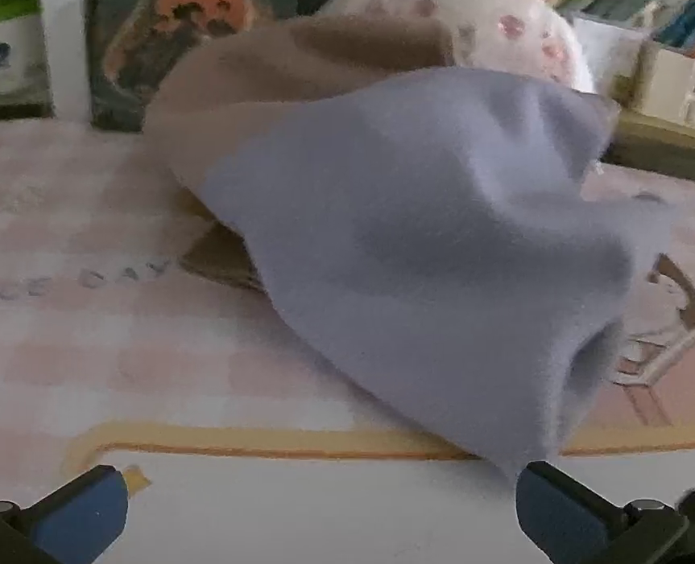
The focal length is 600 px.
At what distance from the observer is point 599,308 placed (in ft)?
0.871

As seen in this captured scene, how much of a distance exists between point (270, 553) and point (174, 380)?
0.302 feet

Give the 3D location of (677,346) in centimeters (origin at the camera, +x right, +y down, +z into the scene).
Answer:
(18.6, 3.3, 30.2)

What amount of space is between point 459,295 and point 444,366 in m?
0.032

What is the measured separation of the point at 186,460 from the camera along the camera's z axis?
0.214m

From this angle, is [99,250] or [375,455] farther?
[99,250]

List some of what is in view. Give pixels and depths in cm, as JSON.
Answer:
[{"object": "beige garment", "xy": [291, 67], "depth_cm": 36.3}]

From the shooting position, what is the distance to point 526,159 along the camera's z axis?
28.7cm

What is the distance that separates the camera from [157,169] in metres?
0.410

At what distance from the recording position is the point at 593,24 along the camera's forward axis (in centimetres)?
50.4

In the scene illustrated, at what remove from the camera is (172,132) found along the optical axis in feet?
1.008

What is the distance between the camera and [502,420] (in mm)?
227

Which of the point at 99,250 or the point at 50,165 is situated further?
the point at 50,165

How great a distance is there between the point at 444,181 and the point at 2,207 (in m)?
0.293

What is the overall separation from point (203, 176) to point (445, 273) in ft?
0.381

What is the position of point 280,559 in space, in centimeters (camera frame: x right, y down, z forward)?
(-2.2, 9.2, 18.5)

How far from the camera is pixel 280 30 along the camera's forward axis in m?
0.368

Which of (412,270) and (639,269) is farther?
(639,269)
